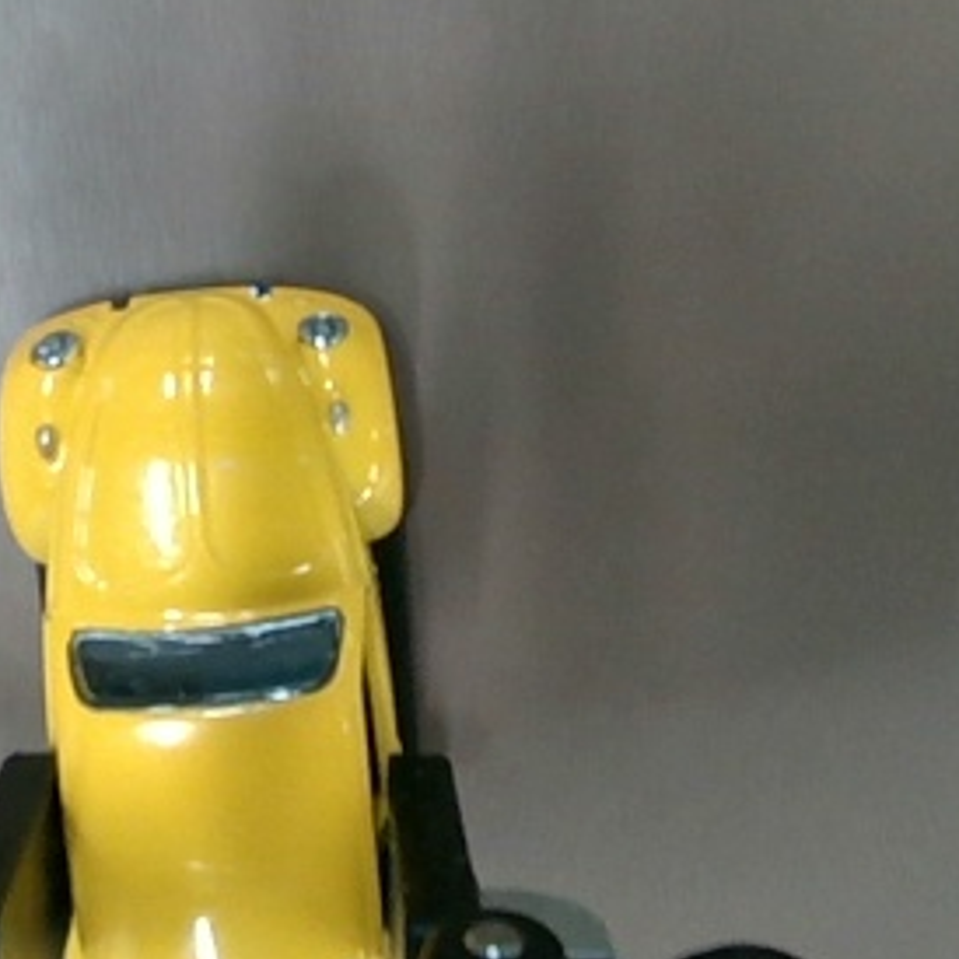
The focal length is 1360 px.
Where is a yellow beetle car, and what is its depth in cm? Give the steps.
Pixel: (201, 439)
Opposite edges: (49, 731), (390, 688)
Apparent size = √((390 - 49)² + (731 - 688)²) = 344 px
Physical size ≈ 3.9 cm
Depth = focal length × physical size / apparent size = 1360 × 3.9 / 344 = 15.4 cm
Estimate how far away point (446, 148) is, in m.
0.17
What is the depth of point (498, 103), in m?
0.17
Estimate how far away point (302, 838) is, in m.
0.15
